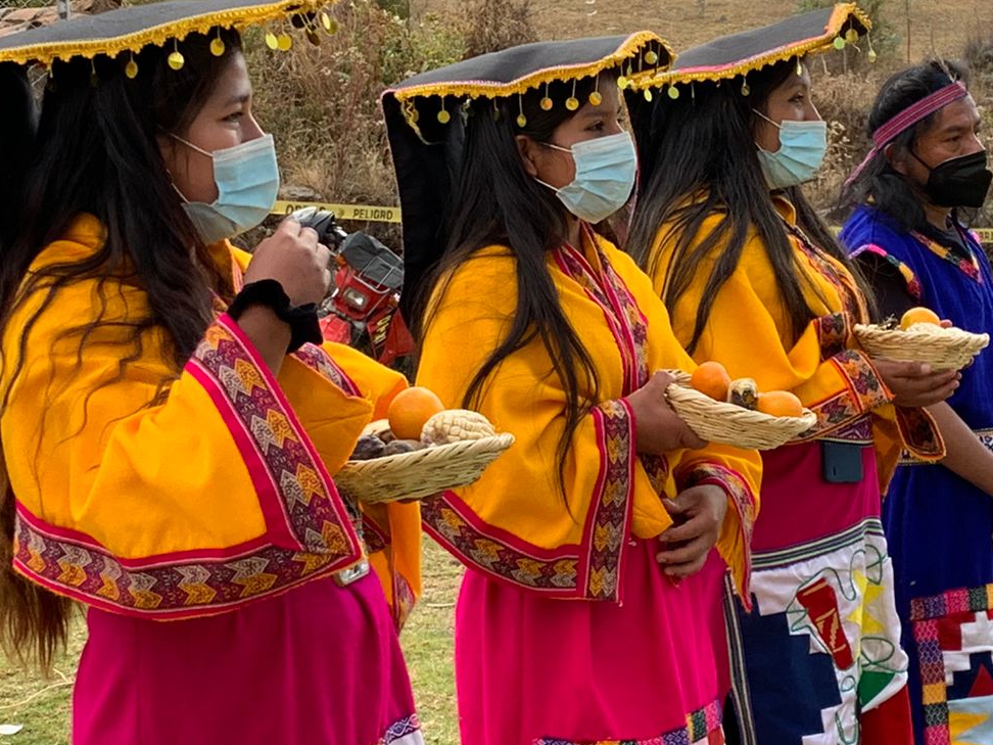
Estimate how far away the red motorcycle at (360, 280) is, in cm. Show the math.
Edges: (297, 210), (406, 372)
Physical size ≈ 45.8 cm
Size in pixels = √((406 − 297)² + (372 − 210)²) = 195 px
Focal length ≈ 1760 px
Depth = focal length × physical size ÷ size in pixels = 1760 × 45.8 ÷ 195 = 413.4 cm
